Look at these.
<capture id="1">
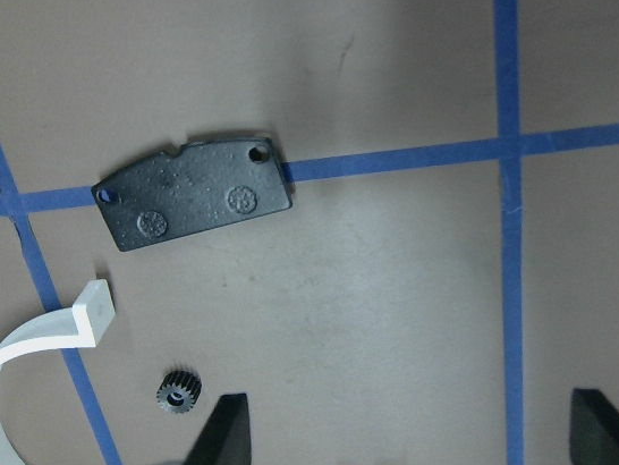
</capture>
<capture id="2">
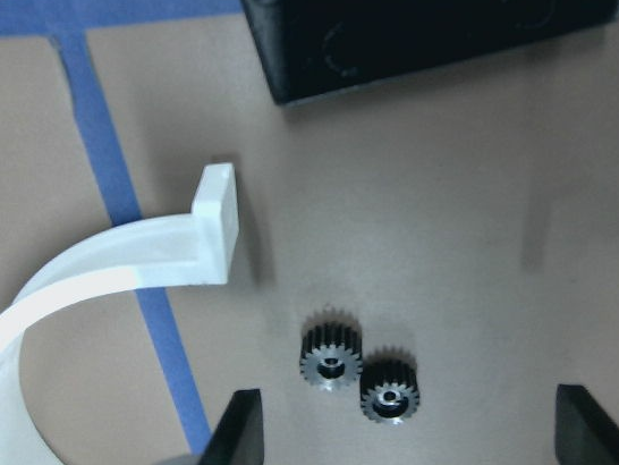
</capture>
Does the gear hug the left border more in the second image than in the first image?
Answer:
No
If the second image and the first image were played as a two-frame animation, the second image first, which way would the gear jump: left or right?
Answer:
Left
